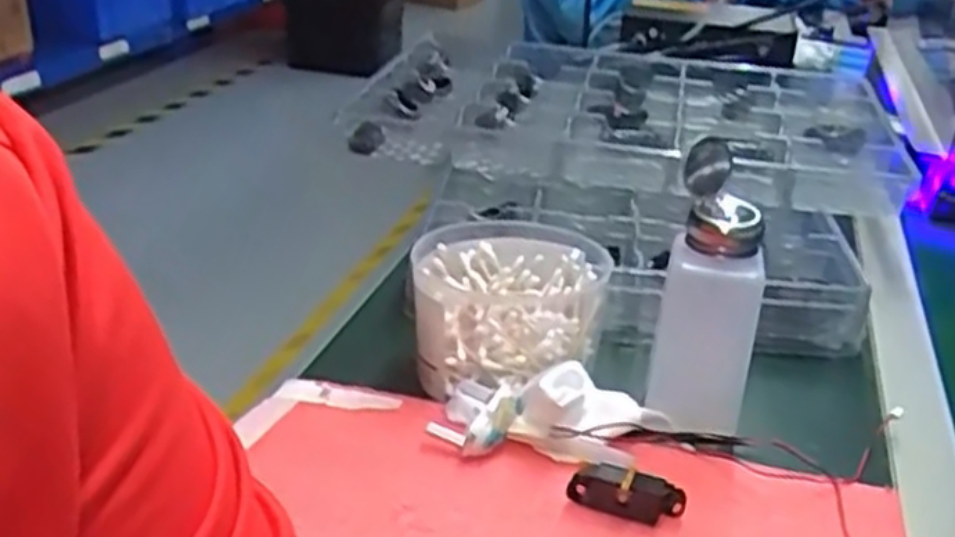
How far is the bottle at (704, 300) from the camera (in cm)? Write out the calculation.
Edges: (732, 195), (686, 431)
True size ≈ 13.3 cm
Size in pixels = √((732 − 686)² + (431 − 195)²) = 240 px
Focal length ≈ 970 px
Depth = focal length × true size / size in pixels = 970 × 13.3 / 240 = 53.8 cm
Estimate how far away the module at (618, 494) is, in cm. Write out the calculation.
Edges: (570, 478), (684, 510)
True size ≈ 5.9 cm
Size in pixels = √((684 − 570)² + (510 − 478)²) = 118 px
Depth = focal length × true size / size in pixels = 970 × 5.9 / 118 = 48.5 cm
